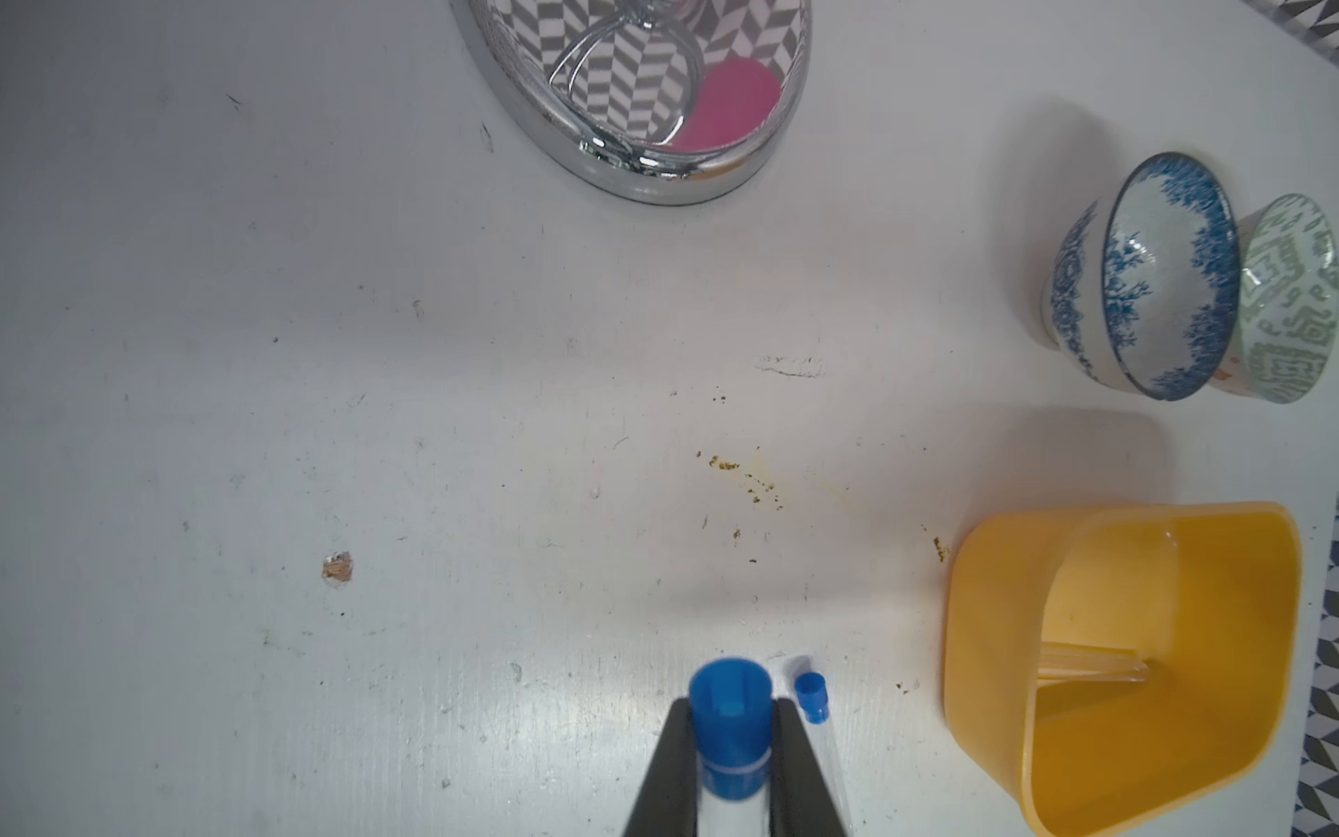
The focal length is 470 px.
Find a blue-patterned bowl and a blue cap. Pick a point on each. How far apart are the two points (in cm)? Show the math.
Blue-patterned bowl: pixel (1141, 286), depth ~ 30.1 cm
Blue cap: pixel (732, 684), depth ~ 9.0 cm
Difference in the image plane ~ 30.9 cm
Depth difference = 30.1 - 9.0 = 21.1 cm
Distance = sqrt(difference in the image plane**2 + depth difference**2) = sqrt(30.9**2 + 21.1**2) = 37.4 cm
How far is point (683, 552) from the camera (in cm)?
22.7
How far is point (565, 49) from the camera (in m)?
0.184
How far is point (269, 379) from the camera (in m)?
0.170
